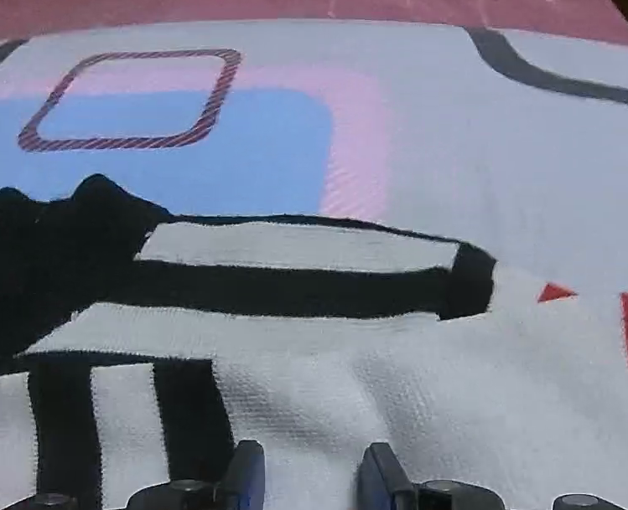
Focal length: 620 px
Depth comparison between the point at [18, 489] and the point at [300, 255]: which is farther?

The point at [300, 255] is more distant.

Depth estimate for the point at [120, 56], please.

Estimated at 0.380 meters.

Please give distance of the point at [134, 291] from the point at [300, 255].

I get 0.061 meters.

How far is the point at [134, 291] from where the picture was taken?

Estimated at 0.216 meters.

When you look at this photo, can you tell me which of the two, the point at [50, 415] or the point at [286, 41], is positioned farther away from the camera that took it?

The point at [286, 41] is further away.

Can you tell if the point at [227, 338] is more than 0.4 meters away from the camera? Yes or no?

no

